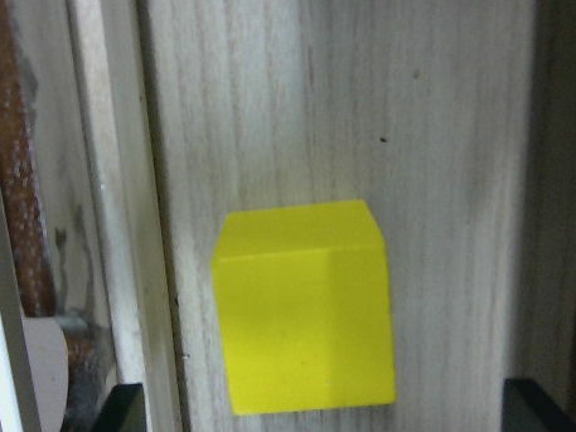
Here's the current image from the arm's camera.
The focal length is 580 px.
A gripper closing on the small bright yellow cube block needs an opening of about 2in.
